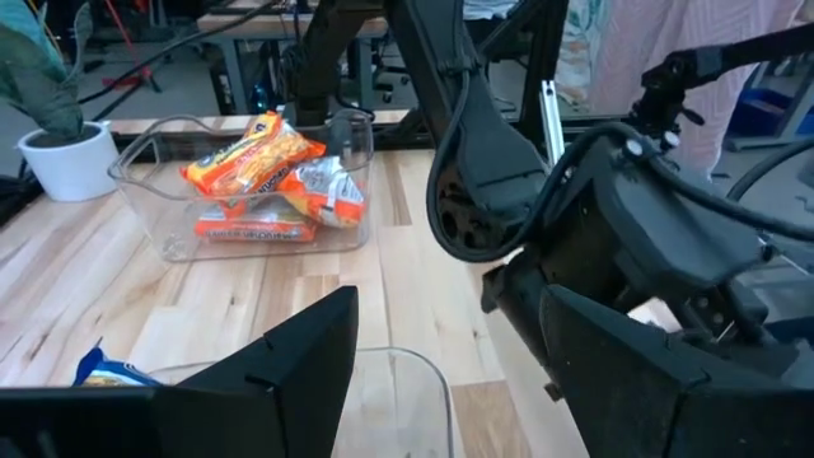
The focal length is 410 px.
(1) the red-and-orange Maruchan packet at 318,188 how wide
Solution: 3.5 inches.
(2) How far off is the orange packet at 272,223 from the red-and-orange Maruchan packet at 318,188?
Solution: 2.5 inches.
